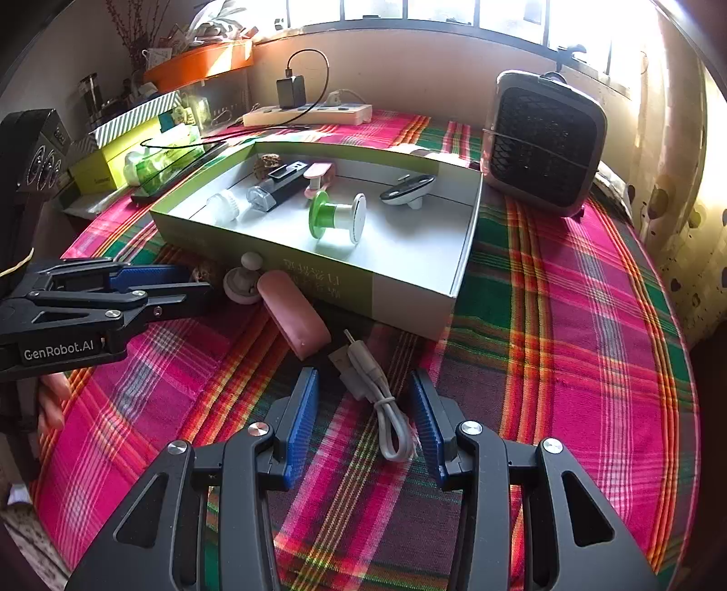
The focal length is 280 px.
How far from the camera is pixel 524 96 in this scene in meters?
0.159

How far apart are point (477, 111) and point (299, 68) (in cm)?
40.9

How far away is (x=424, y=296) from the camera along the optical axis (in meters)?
0.122

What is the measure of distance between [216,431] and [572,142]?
32.4cm

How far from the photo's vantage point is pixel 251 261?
140 millimetres

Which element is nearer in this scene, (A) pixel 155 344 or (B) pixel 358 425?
(B) pixel 358 425

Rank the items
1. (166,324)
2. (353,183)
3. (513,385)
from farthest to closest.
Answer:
(353,183) > (166,324) > (513,385)

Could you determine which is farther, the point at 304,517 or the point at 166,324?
the point at 166,324

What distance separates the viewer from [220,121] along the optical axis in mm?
489

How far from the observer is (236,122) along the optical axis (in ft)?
1.610

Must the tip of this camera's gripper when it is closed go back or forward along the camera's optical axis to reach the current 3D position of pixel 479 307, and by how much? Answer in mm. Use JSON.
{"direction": "forward", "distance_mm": 25}

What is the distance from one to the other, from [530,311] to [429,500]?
0.124 m

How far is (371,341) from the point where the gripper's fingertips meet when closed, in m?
0.022

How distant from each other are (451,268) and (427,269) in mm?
16

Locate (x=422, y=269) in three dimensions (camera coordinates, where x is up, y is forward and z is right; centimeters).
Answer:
(2.2, 17.1, 3.8)

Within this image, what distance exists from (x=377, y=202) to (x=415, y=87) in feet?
1.376

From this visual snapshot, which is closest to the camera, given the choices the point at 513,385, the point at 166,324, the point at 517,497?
the point at 517,497

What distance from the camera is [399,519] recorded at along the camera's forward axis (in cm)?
8.8

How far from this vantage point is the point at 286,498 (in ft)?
0.308

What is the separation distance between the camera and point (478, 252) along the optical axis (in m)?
0.185

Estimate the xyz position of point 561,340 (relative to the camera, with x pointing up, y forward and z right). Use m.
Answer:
(-0.022, 0.138, 0.122)

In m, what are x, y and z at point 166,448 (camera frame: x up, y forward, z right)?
(-0.043, 0.061, -0.059)

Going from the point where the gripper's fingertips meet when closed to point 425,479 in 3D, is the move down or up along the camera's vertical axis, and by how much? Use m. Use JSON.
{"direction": "down", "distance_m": 0.037}

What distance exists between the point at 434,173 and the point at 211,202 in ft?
0.610

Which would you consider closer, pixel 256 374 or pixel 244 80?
pixel 256 374

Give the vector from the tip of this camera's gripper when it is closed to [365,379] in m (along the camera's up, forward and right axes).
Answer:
(0.004, -0.010, 0.001)

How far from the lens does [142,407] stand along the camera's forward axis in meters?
0.114
